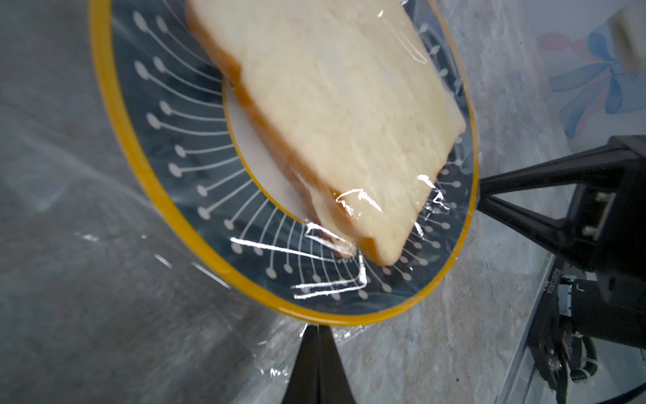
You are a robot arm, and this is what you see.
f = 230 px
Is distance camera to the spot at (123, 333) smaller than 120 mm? Yes
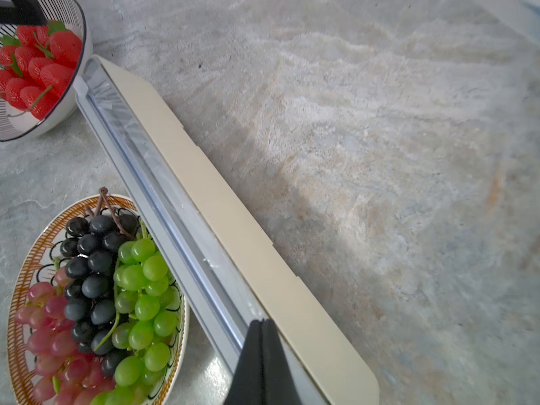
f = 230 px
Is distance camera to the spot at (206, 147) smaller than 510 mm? Yes
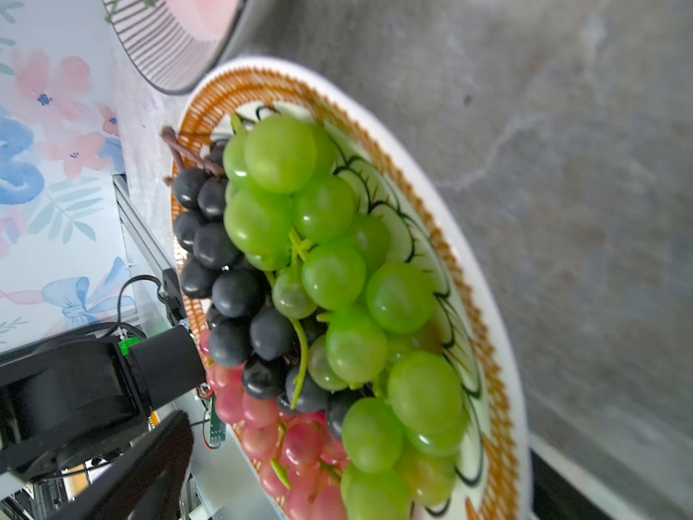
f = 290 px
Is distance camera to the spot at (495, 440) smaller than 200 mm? Yes
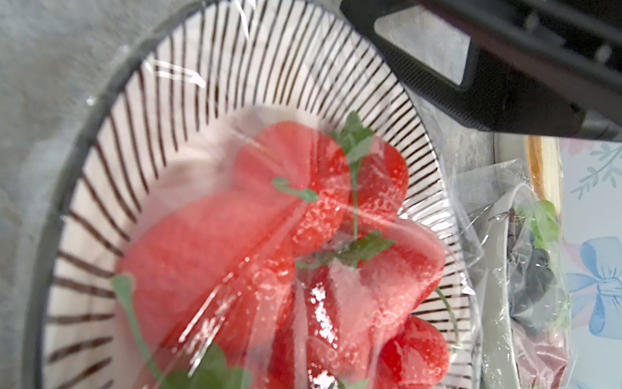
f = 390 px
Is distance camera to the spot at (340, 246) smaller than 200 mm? Yes
